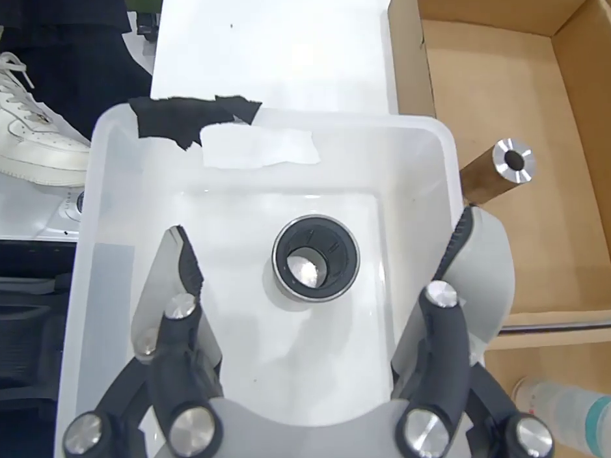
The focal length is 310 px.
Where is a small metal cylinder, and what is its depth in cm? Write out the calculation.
Pixel: (503, 168)
Edges: (486, 151), (505, 191)
Size in the image = √((505 − 486)² + (191 − 151)²) = 44 px
Physical size ≈ 3.5 cm
Depth = focal length × physical size ÷ size in the image = 310 × 3.5 ÷ 44 = 24.7 cm
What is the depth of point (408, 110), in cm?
26.7
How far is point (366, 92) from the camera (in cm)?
30.0
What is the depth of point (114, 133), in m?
0.162
